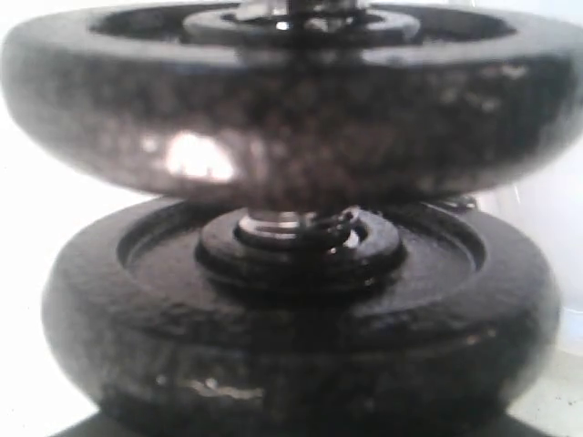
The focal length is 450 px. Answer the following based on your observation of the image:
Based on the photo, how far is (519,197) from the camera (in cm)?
20.9

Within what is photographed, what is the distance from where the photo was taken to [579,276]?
0.623ft

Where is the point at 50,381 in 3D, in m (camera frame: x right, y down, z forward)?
(-0.143, 0.109, 0.270)

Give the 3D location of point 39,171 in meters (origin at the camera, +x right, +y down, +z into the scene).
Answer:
(-0.189, -0.020, 0.342)

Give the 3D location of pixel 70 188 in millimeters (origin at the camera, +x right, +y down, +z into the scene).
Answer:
(-156, -7, 322)

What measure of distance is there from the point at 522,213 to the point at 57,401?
27.1 centimetres

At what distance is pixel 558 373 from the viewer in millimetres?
180

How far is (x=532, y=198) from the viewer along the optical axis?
0.207 metres

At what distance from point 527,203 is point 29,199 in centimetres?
32.7

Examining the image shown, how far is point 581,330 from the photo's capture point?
0.182 meters

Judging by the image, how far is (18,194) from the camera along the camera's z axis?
1.120ft

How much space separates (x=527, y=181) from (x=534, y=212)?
0.049 feet

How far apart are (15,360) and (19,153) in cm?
16.2

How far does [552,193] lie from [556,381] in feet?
0.264

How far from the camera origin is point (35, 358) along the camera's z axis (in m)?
0.280

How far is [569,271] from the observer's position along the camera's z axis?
19.2 cm

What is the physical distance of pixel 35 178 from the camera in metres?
0.341
